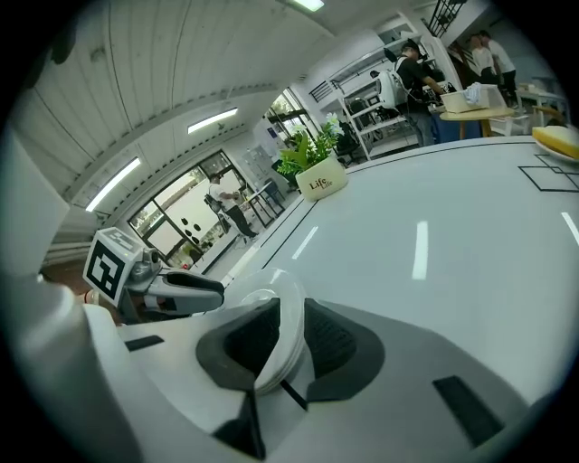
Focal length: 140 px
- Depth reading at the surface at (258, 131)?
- 4.19 m
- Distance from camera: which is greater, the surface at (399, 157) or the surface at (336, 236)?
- the surface at (399, 157)
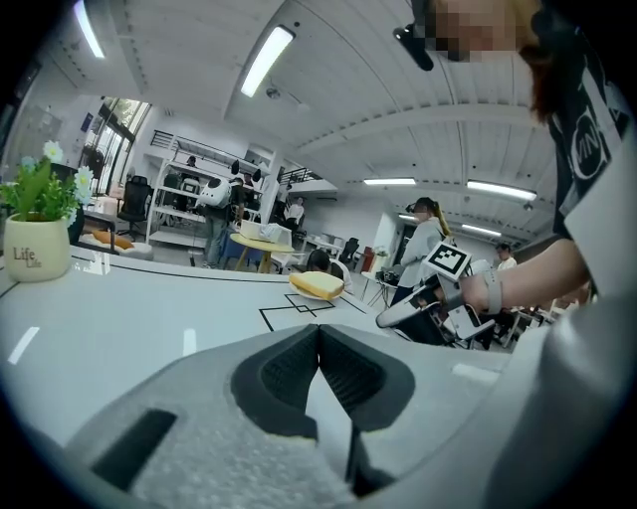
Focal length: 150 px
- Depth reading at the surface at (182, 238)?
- 2.26 m
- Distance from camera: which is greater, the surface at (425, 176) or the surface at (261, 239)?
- the surface at (425, 176)
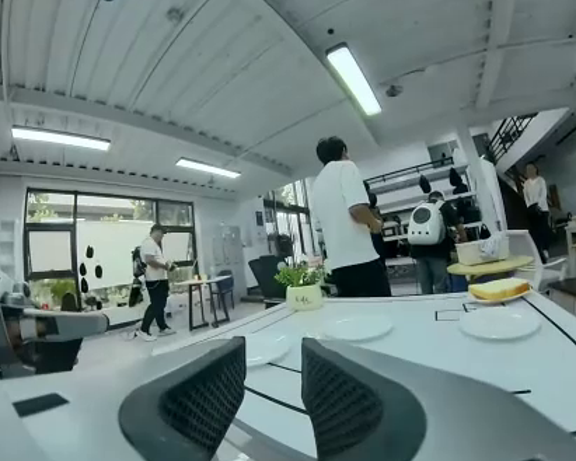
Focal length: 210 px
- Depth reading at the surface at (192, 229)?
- 4.78 m
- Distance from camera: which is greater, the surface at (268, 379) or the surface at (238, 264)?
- the surface at (238, 264)
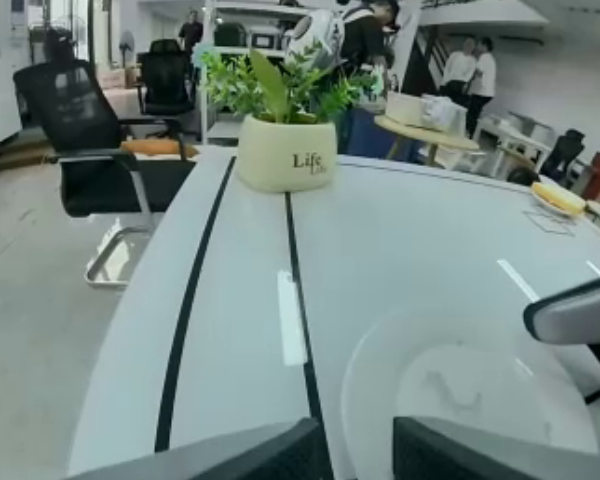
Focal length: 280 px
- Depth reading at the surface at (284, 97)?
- 0.32 m
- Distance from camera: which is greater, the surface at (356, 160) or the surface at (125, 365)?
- the surface at (356, 160)
